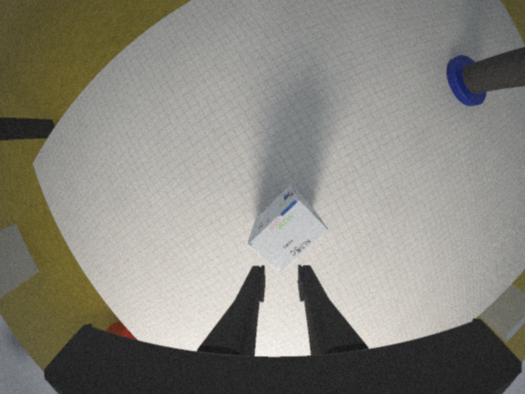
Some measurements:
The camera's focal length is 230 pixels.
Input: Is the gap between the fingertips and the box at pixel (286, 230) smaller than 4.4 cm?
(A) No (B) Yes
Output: (A) No
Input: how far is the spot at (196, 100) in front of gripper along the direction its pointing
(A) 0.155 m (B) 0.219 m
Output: (A) 0.155 m
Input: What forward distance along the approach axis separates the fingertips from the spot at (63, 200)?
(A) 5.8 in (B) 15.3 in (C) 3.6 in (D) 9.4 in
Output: (A) 5.8 in
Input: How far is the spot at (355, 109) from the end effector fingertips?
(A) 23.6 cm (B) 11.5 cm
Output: (A) 23.6 cm
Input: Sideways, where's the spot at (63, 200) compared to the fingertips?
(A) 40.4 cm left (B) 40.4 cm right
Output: (A) 40.4 cm left
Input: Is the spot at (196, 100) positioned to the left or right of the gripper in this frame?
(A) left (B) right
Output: (A) left
